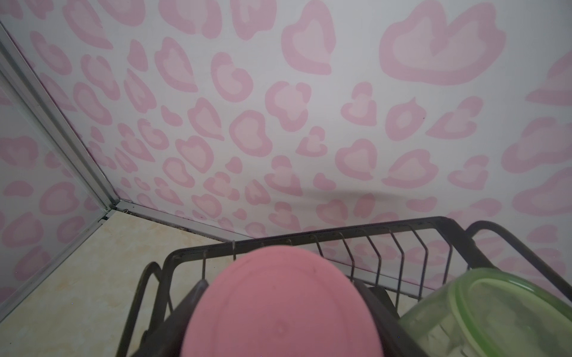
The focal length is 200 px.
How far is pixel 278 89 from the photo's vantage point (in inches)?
10.00

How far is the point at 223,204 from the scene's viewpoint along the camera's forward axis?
42.7 centimetres

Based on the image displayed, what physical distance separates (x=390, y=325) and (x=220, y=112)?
11.57 inches

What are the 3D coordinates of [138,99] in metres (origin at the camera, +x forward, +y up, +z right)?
(0.320, 0.118, -0.226)

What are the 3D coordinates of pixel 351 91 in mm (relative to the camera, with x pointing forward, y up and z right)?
(234, 95, 84)

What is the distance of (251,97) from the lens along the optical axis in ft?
0.89

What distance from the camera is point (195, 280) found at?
385 millimetres

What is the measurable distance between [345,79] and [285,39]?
0.259 ft

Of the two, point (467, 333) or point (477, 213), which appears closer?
point (467, 333)

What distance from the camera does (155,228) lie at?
1.514 ft

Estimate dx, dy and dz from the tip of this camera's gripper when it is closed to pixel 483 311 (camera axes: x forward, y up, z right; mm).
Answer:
(7, -14, 104)

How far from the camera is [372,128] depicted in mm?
252

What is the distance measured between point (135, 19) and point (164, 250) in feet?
1.25

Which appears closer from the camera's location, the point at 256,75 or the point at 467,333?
the point at 467,333

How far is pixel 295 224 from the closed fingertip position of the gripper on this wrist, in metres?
0.31

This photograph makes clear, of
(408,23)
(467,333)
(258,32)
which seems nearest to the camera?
(467,333)

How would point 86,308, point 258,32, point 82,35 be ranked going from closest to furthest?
point 258,32, point 82,35, point 86,308

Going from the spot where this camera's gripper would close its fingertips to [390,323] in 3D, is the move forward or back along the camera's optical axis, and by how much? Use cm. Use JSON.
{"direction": "back", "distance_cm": 2.3}

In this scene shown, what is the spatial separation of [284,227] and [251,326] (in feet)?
1.18

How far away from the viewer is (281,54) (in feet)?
0.75

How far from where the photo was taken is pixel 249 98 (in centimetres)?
27.1

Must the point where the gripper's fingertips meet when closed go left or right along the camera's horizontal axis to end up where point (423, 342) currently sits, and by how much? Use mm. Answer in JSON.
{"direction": "right", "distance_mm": 44}

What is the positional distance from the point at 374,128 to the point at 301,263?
0.23m

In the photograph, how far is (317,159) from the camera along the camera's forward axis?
0.987ft

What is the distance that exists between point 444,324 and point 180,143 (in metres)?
0.39

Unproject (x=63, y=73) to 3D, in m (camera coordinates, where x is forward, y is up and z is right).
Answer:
(0.327, 0.160, -0.354)

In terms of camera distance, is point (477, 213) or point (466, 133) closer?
point (466, 133)
